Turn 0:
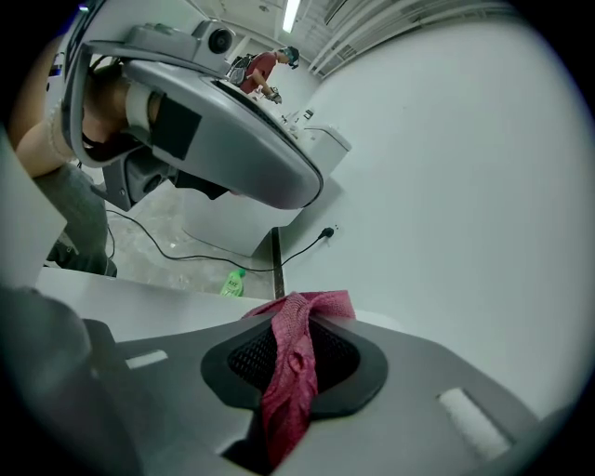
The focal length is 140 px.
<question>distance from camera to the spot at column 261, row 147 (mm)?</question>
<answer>42 mm.</answer>
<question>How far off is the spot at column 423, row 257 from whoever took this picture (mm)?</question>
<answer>247 mm.</answer>
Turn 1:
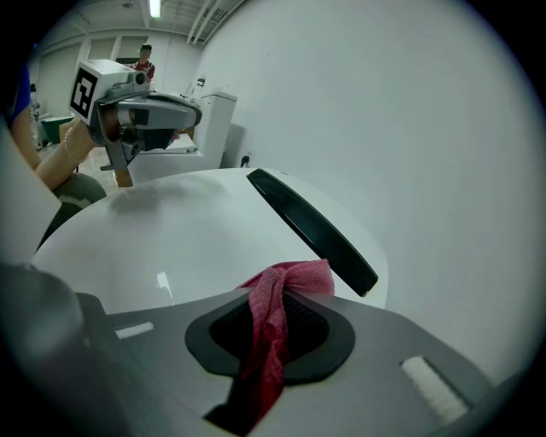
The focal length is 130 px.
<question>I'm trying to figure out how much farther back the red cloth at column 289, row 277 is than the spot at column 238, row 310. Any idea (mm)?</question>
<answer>28 mm.</answer>
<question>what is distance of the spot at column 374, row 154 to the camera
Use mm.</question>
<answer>257 mm.</answer>
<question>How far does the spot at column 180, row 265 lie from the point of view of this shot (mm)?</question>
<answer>114 mm.</answer>
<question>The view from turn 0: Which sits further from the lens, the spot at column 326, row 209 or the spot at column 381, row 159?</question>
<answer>The spot at column 326, row 209.</answer>
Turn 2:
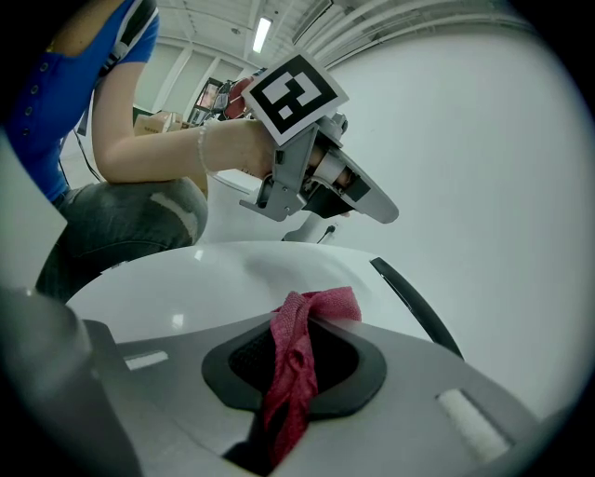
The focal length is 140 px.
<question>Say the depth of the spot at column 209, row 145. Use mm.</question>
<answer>114 mm.</answer>
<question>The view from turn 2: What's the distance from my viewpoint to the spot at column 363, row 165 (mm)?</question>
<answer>674 mm.</answer>
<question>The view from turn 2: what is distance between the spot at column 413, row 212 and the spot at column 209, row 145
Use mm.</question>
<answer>622 mm.</answer>
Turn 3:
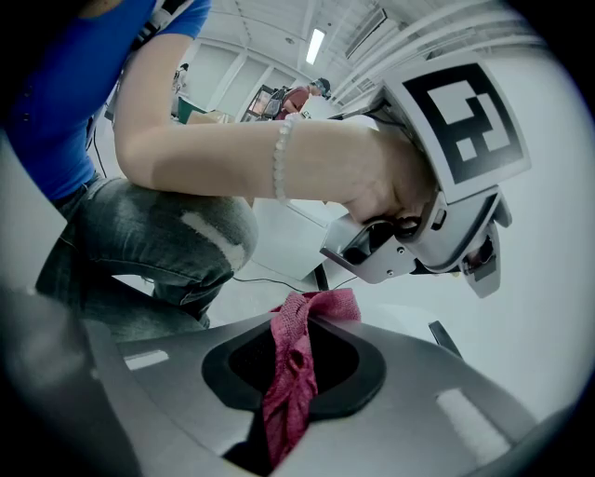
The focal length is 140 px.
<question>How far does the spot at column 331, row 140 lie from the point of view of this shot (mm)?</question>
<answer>78 mm.</answer>
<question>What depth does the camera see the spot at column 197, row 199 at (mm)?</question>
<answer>115 mm.</answer>
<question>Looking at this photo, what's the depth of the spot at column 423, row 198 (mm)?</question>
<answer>73 mm.</answer>
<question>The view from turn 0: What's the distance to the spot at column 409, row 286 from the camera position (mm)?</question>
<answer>252 mm.</answer>
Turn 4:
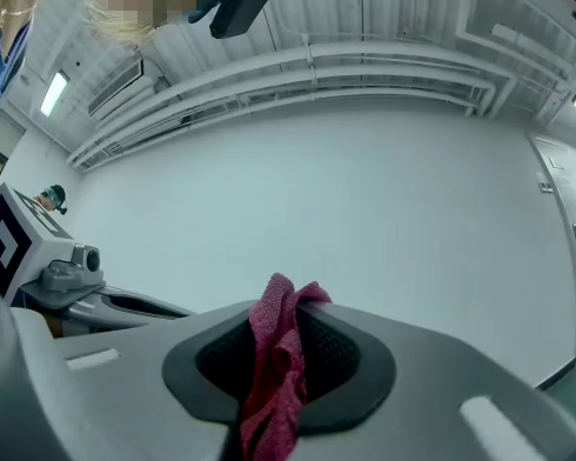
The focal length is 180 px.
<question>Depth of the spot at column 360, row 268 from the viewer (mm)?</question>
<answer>874 mm.</answer>
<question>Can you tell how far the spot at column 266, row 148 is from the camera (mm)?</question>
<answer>1285 mm.</answer>
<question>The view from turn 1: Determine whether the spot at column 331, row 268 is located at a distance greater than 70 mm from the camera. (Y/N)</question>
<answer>Y.</answer>
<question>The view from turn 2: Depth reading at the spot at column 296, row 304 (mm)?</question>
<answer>97 mm.</answer>
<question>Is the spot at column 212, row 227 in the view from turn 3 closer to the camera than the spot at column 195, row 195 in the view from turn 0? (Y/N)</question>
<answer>Y.</answer>
